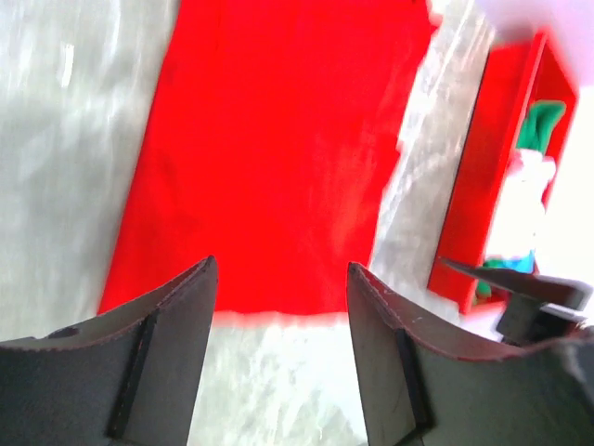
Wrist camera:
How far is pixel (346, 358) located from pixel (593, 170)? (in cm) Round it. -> 60 cm
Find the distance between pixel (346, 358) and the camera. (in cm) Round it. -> 50 cm
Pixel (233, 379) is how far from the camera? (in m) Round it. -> 0.36 m
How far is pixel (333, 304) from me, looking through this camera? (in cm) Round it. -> 44 cm
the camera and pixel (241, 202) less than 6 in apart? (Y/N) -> N
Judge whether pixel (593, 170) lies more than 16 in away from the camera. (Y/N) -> Y
